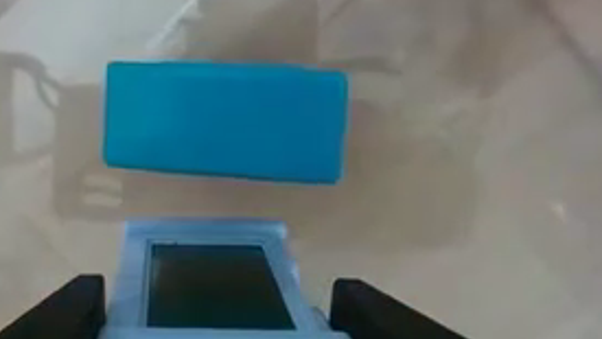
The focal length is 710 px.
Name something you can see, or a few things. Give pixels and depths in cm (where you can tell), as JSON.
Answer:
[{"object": "bright blue block", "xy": [224, 123], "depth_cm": 10.2}, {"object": "dark window", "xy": [217, 289]}]

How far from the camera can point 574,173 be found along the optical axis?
0.585 ft

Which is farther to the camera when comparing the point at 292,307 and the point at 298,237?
the point at 298,237

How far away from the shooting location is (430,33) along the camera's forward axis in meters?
0.169

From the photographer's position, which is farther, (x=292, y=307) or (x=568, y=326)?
(x=568, y=326)

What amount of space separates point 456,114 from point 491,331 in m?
0.054

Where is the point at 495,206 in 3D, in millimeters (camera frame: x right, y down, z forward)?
(44, 9, 178)

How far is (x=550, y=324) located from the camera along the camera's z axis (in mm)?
184

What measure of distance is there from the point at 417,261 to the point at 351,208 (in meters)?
0.020

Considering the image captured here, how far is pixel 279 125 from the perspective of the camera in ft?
0.336

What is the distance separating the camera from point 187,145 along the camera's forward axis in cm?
10.2

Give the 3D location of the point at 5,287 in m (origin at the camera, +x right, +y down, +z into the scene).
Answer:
(-0.075, 0.030, 0.170)

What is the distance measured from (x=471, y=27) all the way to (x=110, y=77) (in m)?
0.097

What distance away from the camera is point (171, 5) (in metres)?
0.162

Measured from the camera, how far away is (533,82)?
0.174m

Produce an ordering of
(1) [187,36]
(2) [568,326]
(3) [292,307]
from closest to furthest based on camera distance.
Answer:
(3) [292,307] < (1) [187,36] < (2) [568,326]

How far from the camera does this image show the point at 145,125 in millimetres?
101

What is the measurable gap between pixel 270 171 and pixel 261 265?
1.17 inches
